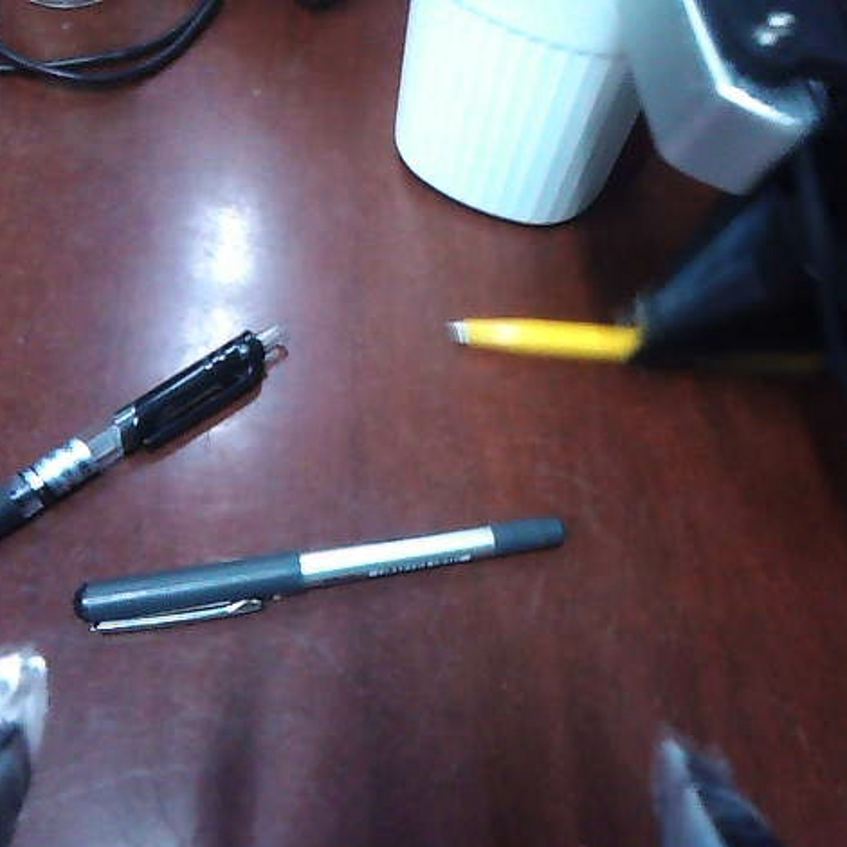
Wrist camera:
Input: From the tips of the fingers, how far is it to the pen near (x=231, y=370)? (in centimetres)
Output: 18.1 cm
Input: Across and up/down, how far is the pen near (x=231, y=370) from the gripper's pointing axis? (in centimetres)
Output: 5.2 cm left / 2.8 cm down
